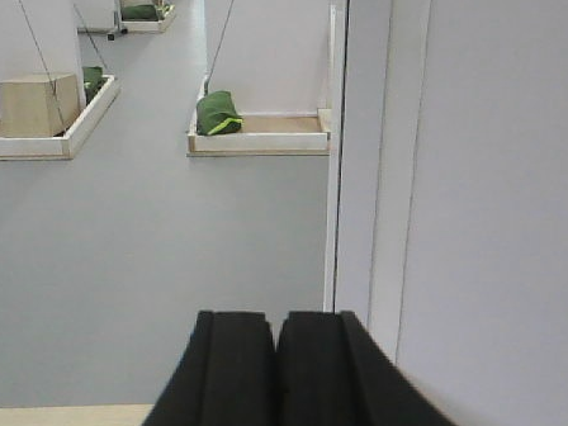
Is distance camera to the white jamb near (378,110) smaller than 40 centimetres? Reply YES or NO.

NO.

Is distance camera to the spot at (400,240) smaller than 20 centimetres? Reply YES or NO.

NO.

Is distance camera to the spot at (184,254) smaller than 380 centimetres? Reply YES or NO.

YES.

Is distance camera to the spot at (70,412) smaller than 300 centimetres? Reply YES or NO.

YES.

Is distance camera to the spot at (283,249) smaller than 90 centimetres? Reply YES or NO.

NO.

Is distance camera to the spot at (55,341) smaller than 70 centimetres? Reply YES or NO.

NO.

